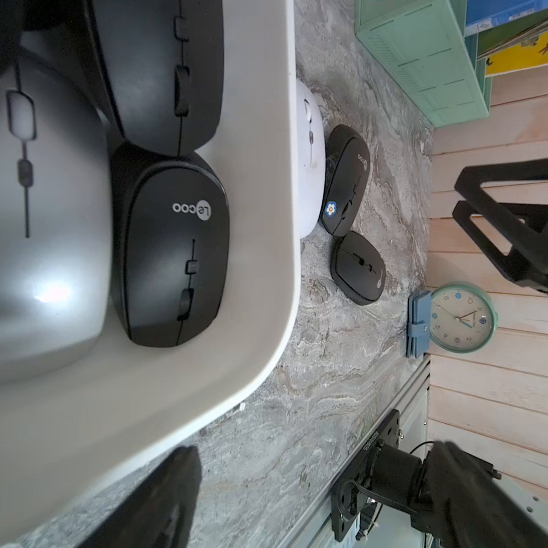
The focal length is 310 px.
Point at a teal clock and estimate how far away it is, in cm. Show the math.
Pixel: (459, 319)
Edge pixels: (462, 353), (465, 283)
Apparent size = √((465 - 462)² + (353 - 283)²) = 70 px
True size ≈ 12.5 cm
Distance = focal length · true size / apparent size = 310 · 12.5 / 70 = 55.4 cm
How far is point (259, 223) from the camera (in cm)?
16.5
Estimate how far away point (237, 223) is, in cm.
17.3
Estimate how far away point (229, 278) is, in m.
0.181
